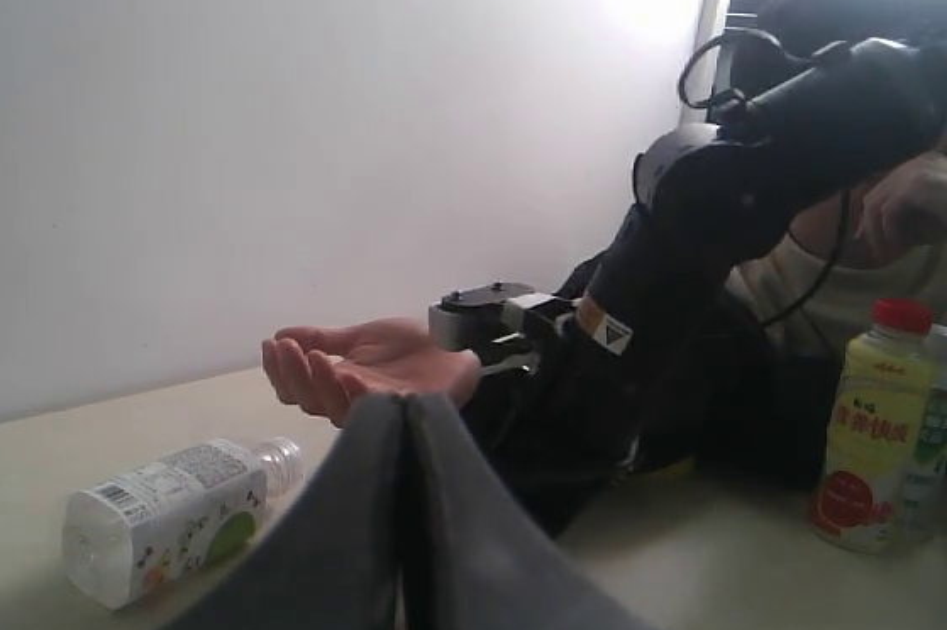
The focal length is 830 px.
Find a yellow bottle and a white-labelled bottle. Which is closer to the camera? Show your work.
Yellow bottle: at (876, 424), depth ≈ 62.2 cm
White-labelled bottle: at (175, 517), depth ≈ 50.0 cm
Compare the depths: 50.0 < 62.2
Answer: white-labelled bottle
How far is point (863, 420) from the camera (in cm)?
62.8
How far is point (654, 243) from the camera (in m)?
0.42
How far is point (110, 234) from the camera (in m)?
0.73
